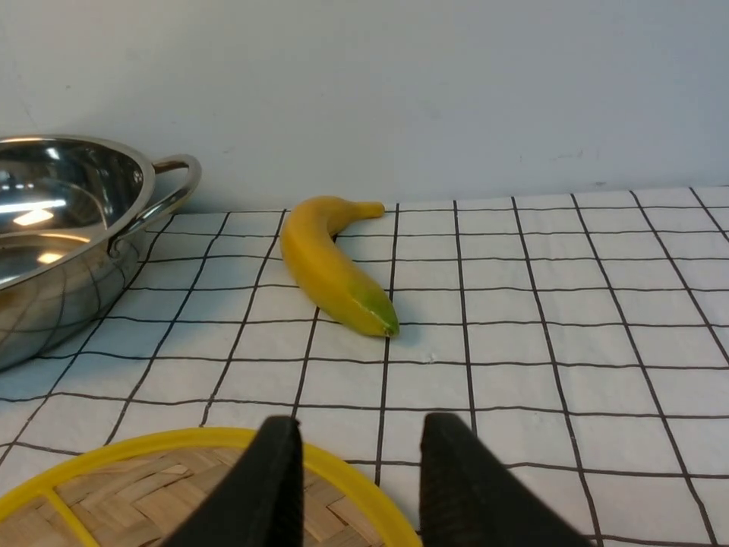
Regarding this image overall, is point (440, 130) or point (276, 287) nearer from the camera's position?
point (276, 287)

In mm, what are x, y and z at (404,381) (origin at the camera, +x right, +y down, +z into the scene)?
(23, 62, 394)

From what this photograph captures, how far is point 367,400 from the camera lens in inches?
15.01

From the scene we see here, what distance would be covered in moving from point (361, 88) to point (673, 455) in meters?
0.344

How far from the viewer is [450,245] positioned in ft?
1.727

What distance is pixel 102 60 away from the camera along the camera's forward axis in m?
0.532

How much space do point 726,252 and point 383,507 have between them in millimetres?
336

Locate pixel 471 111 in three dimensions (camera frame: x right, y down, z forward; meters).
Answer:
(0.085, -0.128, 0.552)

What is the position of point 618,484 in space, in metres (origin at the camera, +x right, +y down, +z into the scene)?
(0.118, 0.098, 0.326)

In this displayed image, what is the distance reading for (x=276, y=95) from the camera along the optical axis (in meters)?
0.546

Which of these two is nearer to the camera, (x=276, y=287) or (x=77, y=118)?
(x=276, y=287)

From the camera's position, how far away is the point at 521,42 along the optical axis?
0.522 metres

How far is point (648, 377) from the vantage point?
38.8 centimetres

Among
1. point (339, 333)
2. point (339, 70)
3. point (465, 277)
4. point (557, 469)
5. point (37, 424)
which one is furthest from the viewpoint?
point (339, 70)

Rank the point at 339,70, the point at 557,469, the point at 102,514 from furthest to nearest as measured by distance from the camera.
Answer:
the point at 339,70 > the point at 557,469 > the point at 102,514

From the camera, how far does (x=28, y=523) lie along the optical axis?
0.961 feet

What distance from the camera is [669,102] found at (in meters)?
0.548

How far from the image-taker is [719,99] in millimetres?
547

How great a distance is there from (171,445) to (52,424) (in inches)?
3.49

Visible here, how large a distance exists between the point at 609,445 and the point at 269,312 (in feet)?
0.737

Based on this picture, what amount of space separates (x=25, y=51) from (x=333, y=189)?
0.264 meters

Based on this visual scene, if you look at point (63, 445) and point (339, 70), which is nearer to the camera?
point (63, 445)

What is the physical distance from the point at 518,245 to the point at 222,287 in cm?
22.0
